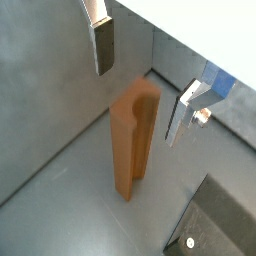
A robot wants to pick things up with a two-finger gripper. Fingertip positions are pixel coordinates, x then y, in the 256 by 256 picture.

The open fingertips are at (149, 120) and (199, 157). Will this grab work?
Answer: No

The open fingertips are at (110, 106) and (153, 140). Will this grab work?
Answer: Yes

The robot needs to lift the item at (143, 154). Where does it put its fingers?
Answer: [[109, 102], [158, 159]]

